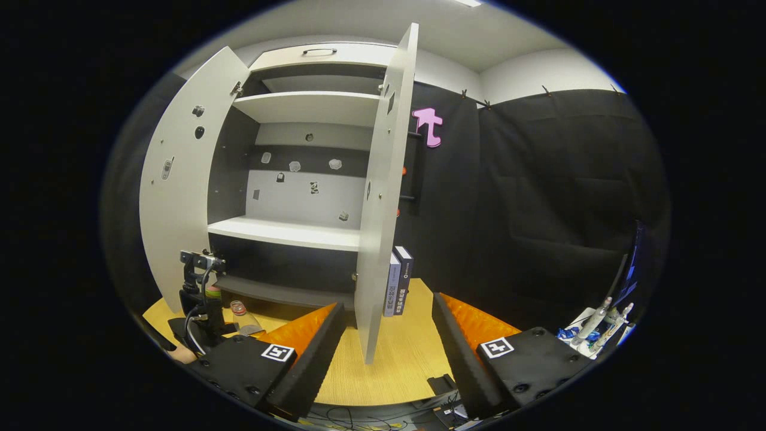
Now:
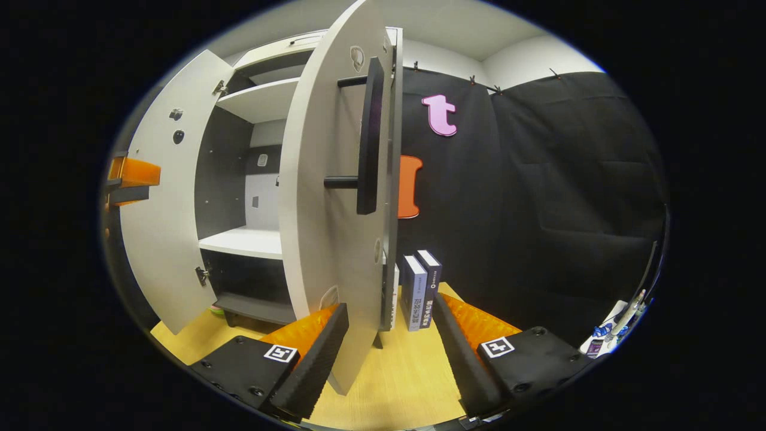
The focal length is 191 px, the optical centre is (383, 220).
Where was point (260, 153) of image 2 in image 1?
[264, 151]
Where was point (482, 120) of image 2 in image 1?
[467, 133]
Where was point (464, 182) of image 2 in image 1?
[442, 189]
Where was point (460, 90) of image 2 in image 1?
[450, 103]
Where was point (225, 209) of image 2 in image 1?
[230, 199]
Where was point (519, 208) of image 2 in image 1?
[492, 215]
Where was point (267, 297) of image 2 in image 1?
[262, 279]
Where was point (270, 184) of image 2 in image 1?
[272, 179]
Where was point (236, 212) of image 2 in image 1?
[238, 202]
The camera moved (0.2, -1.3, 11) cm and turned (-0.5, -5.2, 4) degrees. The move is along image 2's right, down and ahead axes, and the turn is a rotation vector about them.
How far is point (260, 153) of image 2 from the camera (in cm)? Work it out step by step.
Same point in image 1: (264, 151)
Lens distortion: too large to triangulate
Estimated depth ≈ 56.5 cm
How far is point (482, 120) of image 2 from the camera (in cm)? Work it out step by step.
Same point in image 1: (467, 133)
Lens distortion: too large to triangulate
Estimated depth ≈ 86.8 cm
